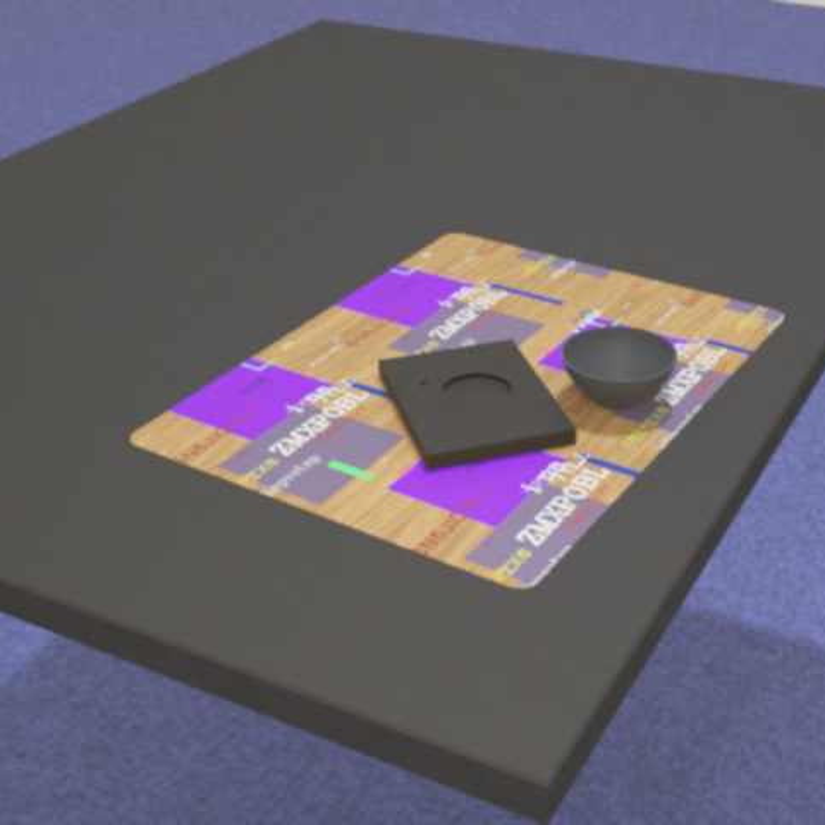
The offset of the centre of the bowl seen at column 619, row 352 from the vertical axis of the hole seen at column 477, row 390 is 9.8 cm.
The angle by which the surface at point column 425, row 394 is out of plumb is 90°.
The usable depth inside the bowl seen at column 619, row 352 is 3.2 cm.
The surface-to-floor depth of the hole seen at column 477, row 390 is 0.4 cm.
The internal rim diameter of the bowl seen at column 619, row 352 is 7.8 cm.
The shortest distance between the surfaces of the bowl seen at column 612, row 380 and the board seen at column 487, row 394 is 1.7 cm.
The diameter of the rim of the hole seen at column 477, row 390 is 4.9 cm.
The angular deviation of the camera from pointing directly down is 59°.
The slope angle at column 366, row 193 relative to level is 0°.
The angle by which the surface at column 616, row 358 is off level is 54°.
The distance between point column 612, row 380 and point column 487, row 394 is 9.3 cm.
